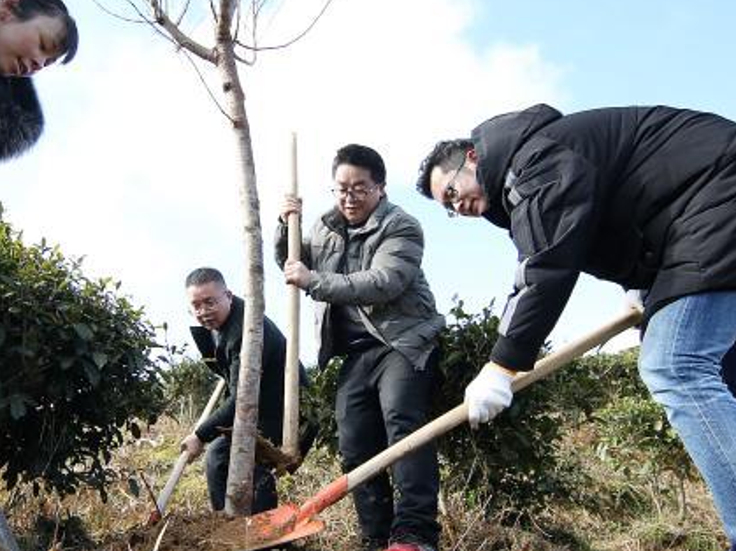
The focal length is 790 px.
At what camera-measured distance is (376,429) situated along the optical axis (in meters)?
4.08

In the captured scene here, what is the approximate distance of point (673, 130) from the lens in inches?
111

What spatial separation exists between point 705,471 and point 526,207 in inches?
37.9

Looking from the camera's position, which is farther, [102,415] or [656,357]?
[102,415]

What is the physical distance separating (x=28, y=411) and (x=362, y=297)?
1.73m

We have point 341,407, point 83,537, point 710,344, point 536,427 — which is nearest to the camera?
point 710,344

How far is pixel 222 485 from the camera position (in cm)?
506

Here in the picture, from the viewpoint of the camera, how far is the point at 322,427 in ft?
16.5

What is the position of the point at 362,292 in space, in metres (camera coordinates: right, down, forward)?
(-0.05, 0.08, 3.86)

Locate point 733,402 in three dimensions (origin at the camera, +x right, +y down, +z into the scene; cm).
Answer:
(106, 38, 250)

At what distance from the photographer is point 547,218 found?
8.82ft

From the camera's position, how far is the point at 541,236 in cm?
271

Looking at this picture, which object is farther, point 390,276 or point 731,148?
point 390,276

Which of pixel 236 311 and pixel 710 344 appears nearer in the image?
pixel 710 344

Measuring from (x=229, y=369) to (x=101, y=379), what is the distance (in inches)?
47.3

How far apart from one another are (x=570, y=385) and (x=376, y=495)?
2.08 meters

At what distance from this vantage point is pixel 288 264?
4062 millimetres

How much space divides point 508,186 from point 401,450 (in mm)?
1147

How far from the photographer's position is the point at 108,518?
472 cm

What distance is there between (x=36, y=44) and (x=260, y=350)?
1652 mm

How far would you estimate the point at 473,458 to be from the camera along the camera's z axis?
477 centimetres

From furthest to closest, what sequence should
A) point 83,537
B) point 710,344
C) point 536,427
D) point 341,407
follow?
point 536,427, point 341,407, point 83,537, point 710,344

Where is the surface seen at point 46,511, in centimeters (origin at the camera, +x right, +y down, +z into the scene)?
(-182, 133, 425)
